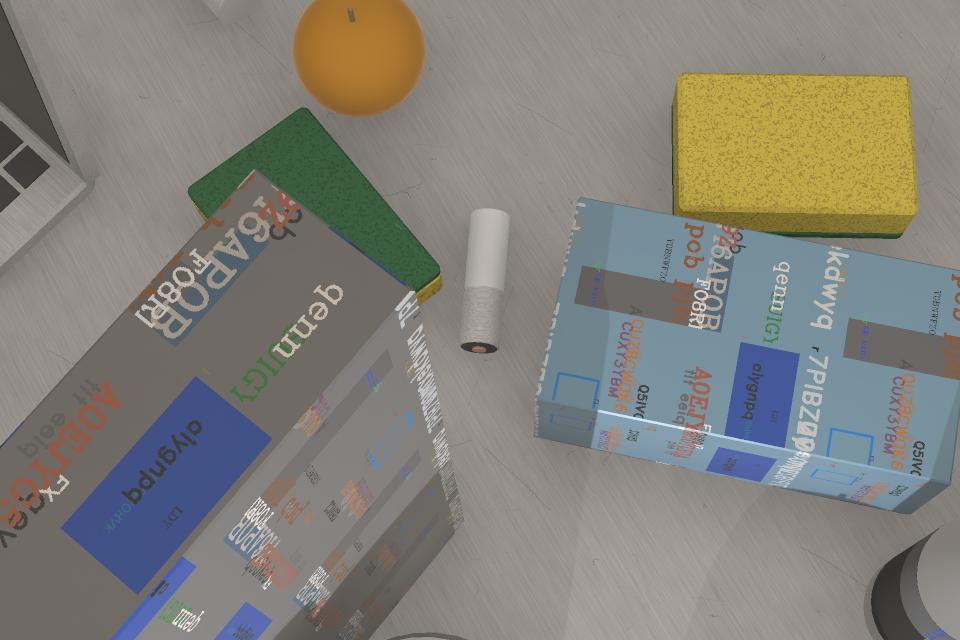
Input: 30 centimetres: is the point at (604, 111) farther than that from the camera?
Output: Yes.
Input: Where along the depth axis is the battery near (484, 281), counting from the camera, in centimeters? Round it. Number only.
Output: 67
Input: What's the depth to the sponge near (795, 153), in centimeters? Round it. Number only.
Output: 67
Input: How long would a straight line from the point at (86, 443) to the box near (754, 357) be, in centimeters? Round it. Number only.
Output: 33
Input: Please report how much more distance separates the camera from the box near (754, 357) than from the point at (86, 443). I need it in centimeters. Round it. Number only.
Output: 26
